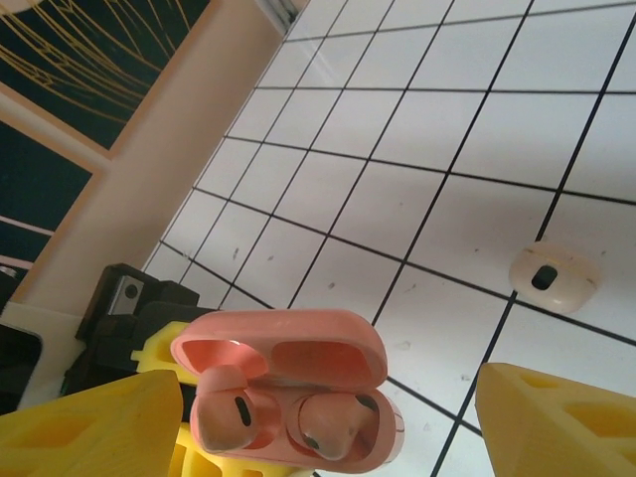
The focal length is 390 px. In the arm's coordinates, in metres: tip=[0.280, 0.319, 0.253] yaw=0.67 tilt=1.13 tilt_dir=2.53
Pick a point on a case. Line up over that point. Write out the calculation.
Case: pixel (289, 398)
Spot straight below the gripper: (339, 392)
Error right in the image ≈ -0.014 m
Error up in the image ≈ 0.000 m
Image right, in the arm's axes = (cos(yaw), sin(yaw)) = (cos(0.67), sin(0.67)) = (0.784, 0.621)
Image up, in the arm's axes = (-sin(yaw), cos(yaw)) = (-0.621, 0.784)
Move = error right × image right + error up × image up = -0.014 × (0.784, 0.621) + 0.000 × (-0.621, 0.784) = (-0.011, -0.009) m
New position = tip + move = (0.280, 0.319) + (-0.011, -0.009) = (0.269, 0.310) m
Distance to move = √((-0.011)² + (-0.009)²) = 0.014 m
Lined up before moving (within 0.02 m)? 0.014 < 0.02, so yes
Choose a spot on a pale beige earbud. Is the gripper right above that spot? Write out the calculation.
Pale beige earbud: pixel (552, 279)
Spot straight below the gripper: (339, 392)
Error right in the image ≈ 0.060 m
Error up in the image ≈ 0.105 m
Image right, in the arm's axes = (cos(yaw), sin(yaw)) = (cos(0.67), sin(0.67)) = (0.784, 0.621)
Image up, in the arm's axes = (-sin(yaw), cos(yaw)) = (-0.621, 0.784)
Move = error right × image right + error up × image up = 0.060 × (0.784, 0.621) + 0.105 × (-0.621, 0.784) = (-0.018, 0.120) m
New position = tip + move = (0.280, 0.319) + (-0.018, 0.120) = (0.262, 0.439) m
Distance to move = √((-0.018)² + 0.120²) = 0.121 m
Lined up (within 0.02 m)? 0.121 ≥ 0.02, so no
